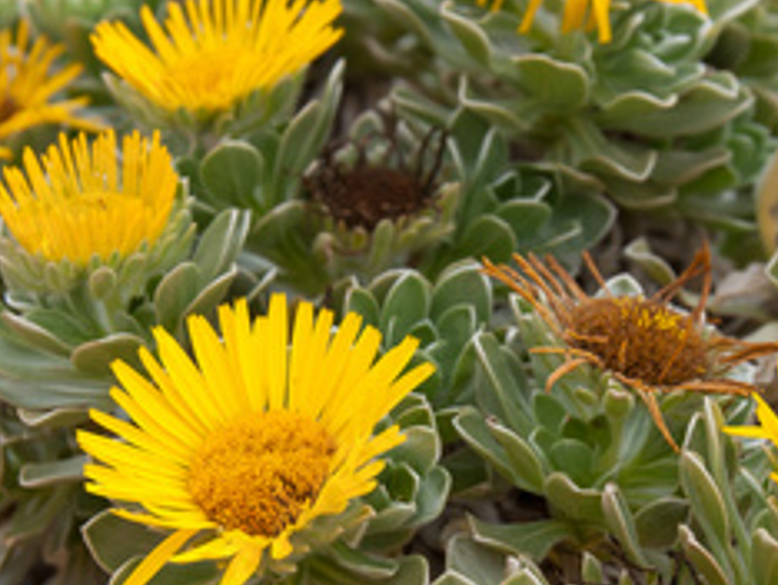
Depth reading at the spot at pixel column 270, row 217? Approximately 12.7 inches.
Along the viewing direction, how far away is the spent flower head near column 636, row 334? Estimated at 11.8 inches.
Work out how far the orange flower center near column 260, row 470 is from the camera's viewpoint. It's 11.3 inches away.
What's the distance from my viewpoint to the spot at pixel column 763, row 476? It's 11.8 inches away.
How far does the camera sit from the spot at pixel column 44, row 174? Its depth is about 12.6 inches.
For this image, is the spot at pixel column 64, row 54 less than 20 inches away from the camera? Yes.
